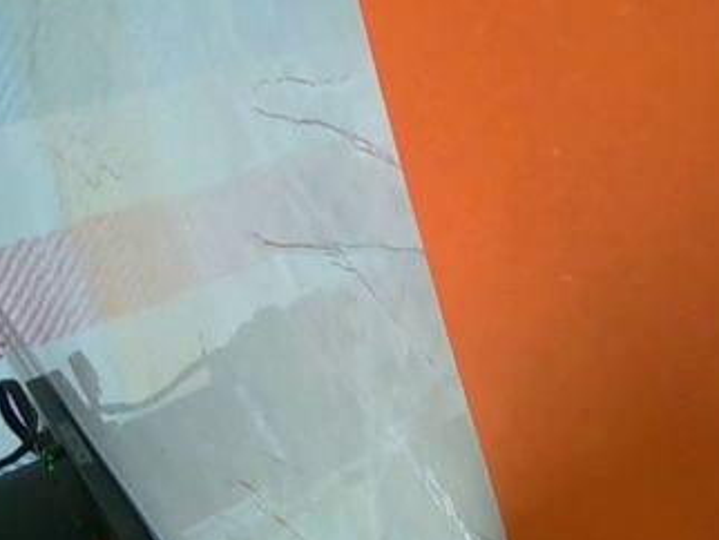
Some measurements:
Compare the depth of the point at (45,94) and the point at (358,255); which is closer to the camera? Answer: point at (358,255)
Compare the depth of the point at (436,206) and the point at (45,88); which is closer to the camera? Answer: point at (436,206)
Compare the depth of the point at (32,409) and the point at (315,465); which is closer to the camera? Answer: point at (315,465)
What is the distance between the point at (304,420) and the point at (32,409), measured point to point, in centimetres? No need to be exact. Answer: 38
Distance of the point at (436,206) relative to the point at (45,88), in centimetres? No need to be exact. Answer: 16
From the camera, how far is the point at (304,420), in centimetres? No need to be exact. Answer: 13
